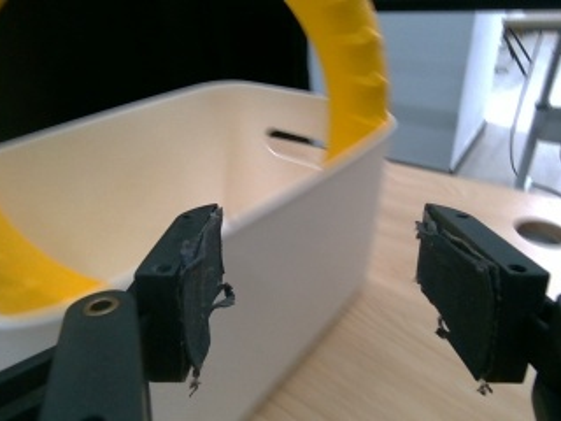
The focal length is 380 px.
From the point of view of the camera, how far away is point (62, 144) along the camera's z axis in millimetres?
287

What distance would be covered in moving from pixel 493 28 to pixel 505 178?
696 mm

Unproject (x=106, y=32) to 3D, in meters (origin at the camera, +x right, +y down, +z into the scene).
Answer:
(-0.457, -0.467, 1.003)

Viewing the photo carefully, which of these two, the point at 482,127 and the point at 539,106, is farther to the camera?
the point at 482,127

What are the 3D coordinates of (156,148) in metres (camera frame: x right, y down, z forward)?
(-0.110, -0.055, 0.341)

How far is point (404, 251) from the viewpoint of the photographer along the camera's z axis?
0.355 m

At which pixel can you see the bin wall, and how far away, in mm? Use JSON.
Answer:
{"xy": [304, 255], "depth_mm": 221}

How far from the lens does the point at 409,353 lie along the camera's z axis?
0.858 feet

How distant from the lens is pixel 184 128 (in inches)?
13.99

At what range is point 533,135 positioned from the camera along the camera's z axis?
145.9cm

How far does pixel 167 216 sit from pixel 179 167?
49 millimetres

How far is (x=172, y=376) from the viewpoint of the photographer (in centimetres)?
7.6

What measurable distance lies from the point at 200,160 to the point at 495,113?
252.1 cm

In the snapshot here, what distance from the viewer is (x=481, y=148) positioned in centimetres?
206.6

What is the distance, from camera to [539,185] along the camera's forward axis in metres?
1.715

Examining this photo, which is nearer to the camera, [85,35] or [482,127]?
[85,35]

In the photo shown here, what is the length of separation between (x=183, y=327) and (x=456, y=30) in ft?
5.830

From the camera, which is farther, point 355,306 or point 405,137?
point 405,137
